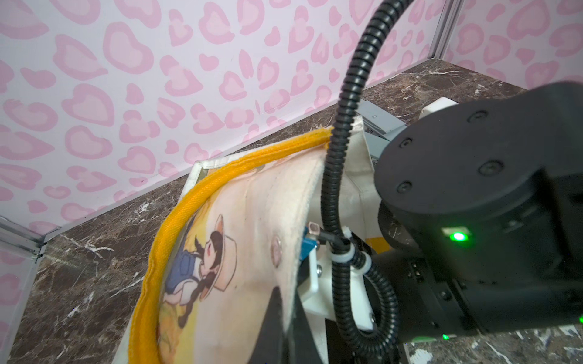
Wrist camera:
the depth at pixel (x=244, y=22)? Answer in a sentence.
Measured from the camera, pixel (x=244, y=22) is 402 mm away.
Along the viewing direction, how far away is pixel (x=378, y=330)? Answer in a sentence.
The camera sees pixel (x=378, y=330) at a depth of 128 mm.
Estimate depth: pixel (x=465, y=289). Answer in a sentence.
In this image, the depth of pixel (x=465, y=289) is roughly 109 mm.
